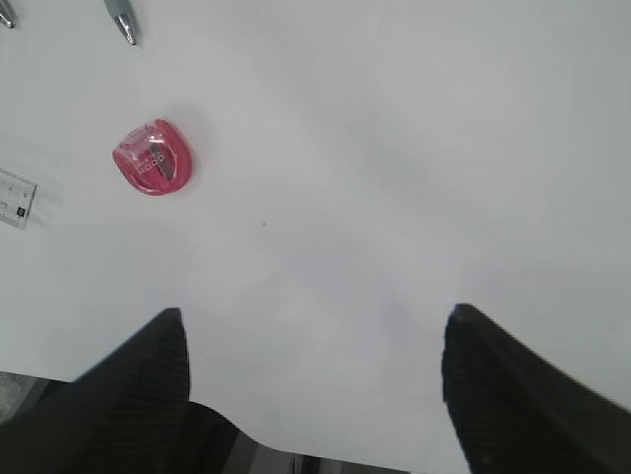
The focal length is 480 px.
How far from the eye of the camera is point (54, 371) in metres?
0.32

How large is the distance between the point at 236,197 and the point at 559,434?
0.25 meters

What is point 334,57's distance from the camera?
278 millimetres

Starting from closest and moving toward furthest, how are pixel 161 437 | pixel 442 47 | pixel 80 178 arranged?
pixel 161 437 < pixel 442 47 < pixel 80 178

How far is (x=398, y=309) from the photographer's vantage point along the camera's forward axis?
30.0 cm

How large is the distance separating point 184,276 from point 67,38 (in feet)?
0.51

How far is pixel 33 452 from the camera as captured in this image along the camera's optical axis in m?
0.06

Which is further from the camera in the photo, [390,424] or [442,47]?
[390,424]

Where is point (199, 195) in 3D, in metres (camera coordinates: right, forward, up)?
(-0.072, 0.296, 0.015)

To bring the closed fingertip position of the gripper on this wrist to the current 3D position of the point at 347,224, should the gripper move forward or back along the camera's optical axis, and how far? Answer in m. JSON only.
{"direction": "forward", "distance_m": 0.172}

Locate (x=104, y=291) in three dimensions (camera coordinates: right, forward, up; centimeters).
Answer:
(-13.6, 31.1, -4.7)

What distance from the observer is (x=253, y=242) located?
299 millimetres

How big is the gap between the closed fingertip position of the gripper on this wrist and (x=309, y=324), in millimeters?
188

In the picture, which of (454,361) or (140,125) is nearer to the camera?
(454,361)

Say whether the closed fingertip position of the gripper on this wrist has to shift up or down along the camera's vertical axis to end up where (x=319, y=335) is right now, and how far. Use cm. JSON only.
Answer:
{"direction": "down", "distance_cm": 4.8}

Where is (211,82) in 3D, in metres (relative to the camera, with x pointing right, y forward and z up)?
(-0.062, 0.285, 0.080)

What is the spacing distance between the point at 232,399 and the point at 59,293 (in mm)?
130

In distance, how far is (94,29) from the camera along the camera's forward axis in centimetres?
28.5

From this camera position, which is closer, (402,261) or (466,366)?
(466,366)

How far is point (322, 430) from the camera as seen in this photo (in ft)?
1.04

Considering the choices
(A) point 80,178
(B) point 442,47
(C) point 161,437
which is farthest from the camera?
(A) point 80,178

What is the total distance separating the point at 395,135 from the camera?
0.28m

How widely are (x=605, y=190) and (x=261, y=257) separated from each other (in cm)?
20.5

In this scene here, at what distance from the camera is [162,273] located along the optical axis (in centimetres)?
30.6

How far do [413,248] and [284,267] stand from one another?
8.0cm

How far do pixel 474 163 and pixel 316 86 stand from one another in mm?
102

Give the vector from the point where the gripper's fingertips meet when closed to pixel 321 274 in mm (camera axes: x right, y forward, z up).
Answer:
(4, 178, -9)
